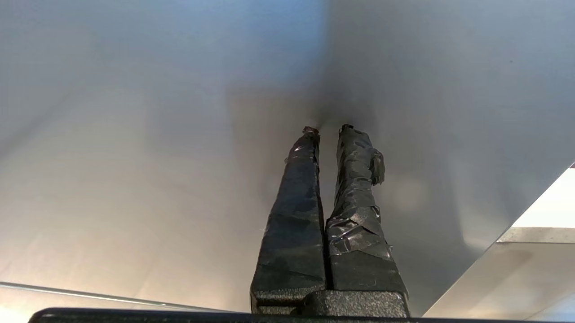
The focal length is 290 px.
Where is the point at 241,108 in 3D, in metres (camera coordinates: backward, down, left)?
(-0.127, -0.025, 0.021)

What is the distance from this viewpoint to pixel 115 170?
0.165 m

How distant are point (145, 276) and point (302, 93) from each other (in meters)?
0.256

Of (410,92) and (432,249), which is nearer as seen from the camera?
(410,92)

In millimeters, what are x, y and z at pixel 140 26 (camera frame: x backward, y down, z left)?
(-106, -51, 54)

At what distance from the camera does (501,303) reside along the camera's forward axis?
56.3 centimetres

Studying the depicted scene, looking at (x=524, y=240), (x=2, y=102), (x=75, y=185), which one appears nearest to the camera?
(x=2, y=102)

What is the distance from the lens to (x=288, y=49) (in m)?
0.107

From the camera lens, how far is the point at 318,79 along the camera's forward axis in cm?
11.4

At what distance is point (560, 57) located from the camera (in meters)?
0.100

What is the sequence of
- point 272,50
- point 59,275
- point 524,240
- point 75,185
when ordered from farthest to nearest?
point 524,240 → point 59,275 → point 75,185 → point 272,50

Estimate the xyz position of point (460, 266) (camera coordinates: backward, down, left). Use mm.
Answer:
(-209, 73, -123)

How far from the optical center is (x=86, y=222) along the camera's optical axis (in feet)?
0.703

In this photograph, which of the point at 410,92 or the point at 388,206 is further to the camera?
the point at 388,206

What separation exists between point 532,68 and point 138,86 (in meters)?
0.152

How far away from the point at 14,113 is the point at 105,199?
69 mm

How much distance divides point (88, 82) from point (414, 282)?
0.828ft

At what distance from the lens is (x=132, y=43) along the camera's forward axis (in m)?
0.111

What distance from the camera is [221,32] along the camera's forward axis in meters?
0.105

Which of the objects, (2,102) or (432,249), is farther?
(432,249)

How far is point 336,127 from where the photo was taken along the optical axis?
0.131m

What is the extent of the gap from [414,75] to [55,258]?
0.333 metres

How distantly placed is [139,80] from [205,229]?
114 millimetres
